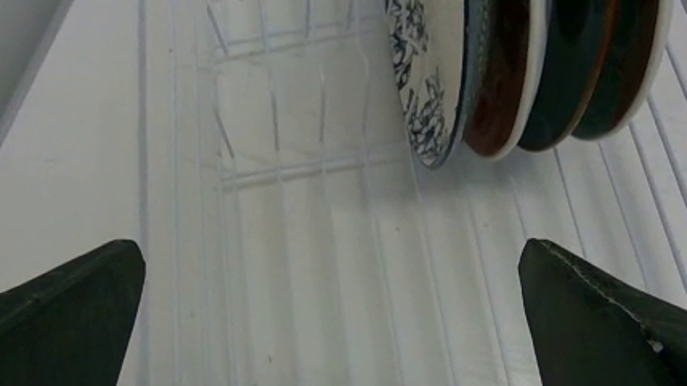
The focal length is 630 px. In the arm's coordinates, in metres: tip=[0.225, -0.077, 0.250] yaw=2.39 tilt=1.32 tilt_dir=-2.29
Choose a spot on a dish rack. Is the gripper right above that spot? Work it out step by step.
Dish rack: pixel (341, 373)
Where the gripper would land: (400, 385)
Gap right in the picture ≈ -0.036 m
Gap up in the picture ≈ 0.008 m
Picture right, in the arm's axes = (cos(yaw), sin(yaw)) = (cos(2.39), sin(2.39)) = (-0.731, 0.683)
Picture up, in the arm's axes = (-sin(yaw), cos(yaw)) = (-0.683, -0.731)
Move = gap right * picture right + gap up * picture up = -0.036 * (-0.731, 0.683) + 0.008 * (-0.683, -0.731) = (0.021, -0.030) m
Target = tip + move = (0.225, -0.077) + (0.021, -0.030) = (0.246, -0.107) m
Length of the move = sqrt(0.021^2 + (-0.030)^2) = 0.037 m
Lined up (within 0.02 m)? 0.037 >= 0.02, so no
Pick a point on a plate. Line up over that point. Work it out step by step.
Plate: pixel (430, 28)
Where the gripper would land: (400, 385)
Gap right in the picture ≈ 0.032 m
Gap up in the picture ≈ 0.189 m
Picture right, in the arm's axes = (cos(yaw), sin(yaw)) = (cos(2.39), sin(2.39)) = (-0.731, 0.683)
Picture up, in the arm's axes = (-sin(yaw), cos(yaw)) = (-0.683, -0.731)
Move = gap right * picture right + gap up * picture up = 0.032 * (-0.731, 0.683) + 0.189 * (-0.683, -0.731) = (-0.152, -0.116) m
Target = tip + move = (0.225, -0.077) + (-0.152, -0.116) = (0.073, -0.193) m
Length of the move = sqrt((-0.152)^2 + (-0.116)^2) = 0.191 m
Lined up before moving (within 0.02 m)? 0.191 >= 0.02, so no
